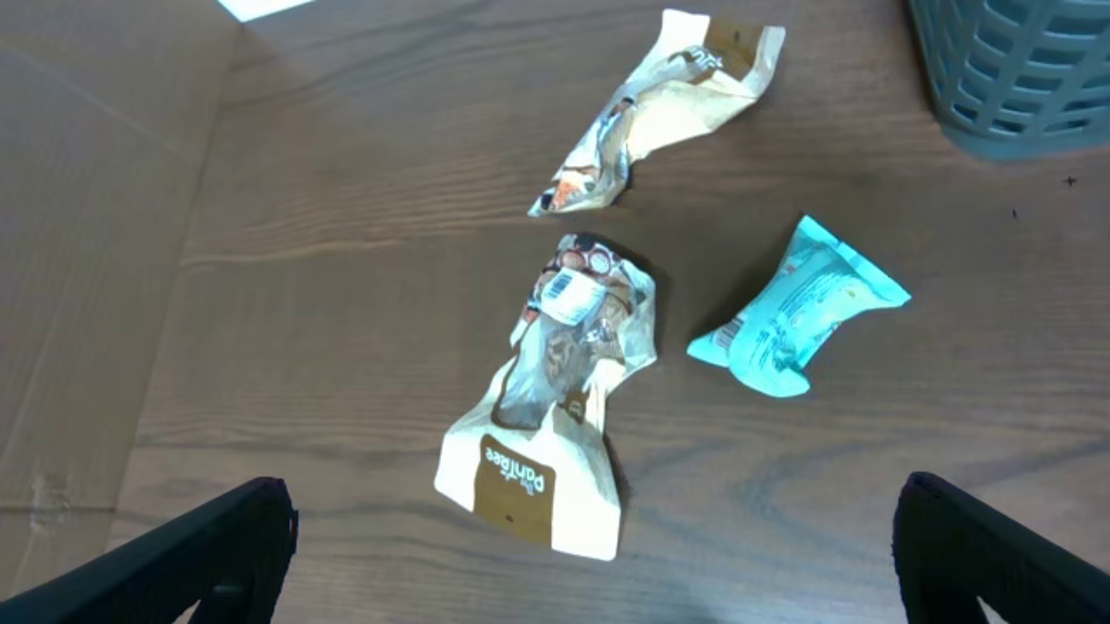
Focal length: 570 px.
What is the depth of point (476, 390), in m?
0.454
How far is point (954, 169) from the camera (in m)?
0.386
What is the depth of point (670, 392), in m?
0.402
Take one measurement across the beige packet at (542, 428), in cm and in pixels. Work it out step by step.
True size ≈ 22.4 cm
Edges: (521, 536), (582, 234)
Apparent size = √((582 - 521)² + (536 - 234)²) = 308 px
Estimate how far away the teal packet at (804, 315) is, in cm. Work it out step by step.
True size ≈ 11.4 cm
Edges: (744, 382), (859, 255)
Apparent size = √((859 - 744)² + (382 - 255)²) = 171 px
Distance from the camera = focal length × true size / apparent size = 570 × 11.4 / 171 = 38.0 cm
